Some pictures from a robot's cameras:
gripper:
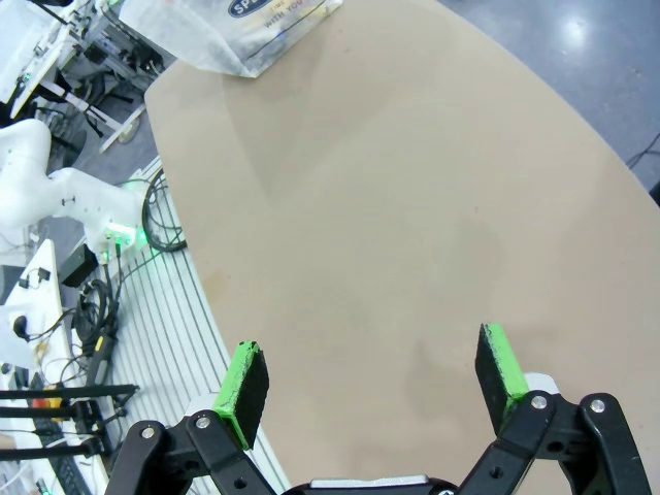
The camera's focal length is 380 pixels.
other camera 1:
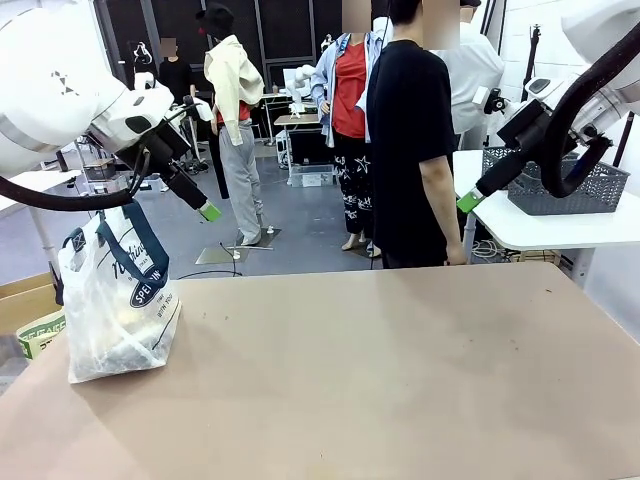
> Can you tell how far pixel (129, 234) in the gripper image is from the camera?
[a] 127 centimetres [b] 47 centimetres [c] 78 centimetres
c
